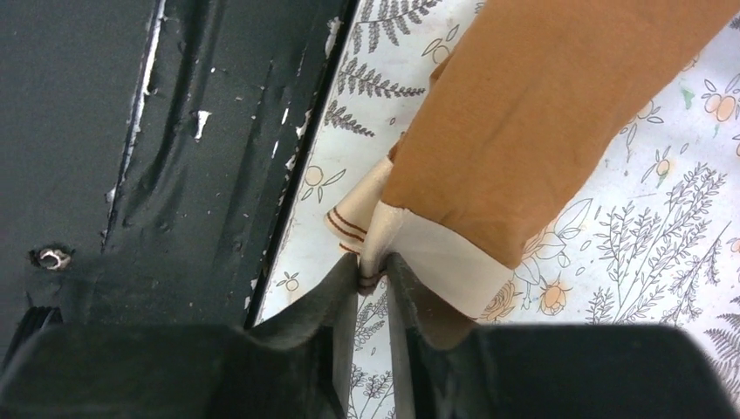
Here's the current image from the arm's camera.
axial distance tip to the brown fabric near (558, 65): 1.5 inches.
sideways offset of the brown fabric near (558, 65) from fingertips: Right by 2.5 inches.
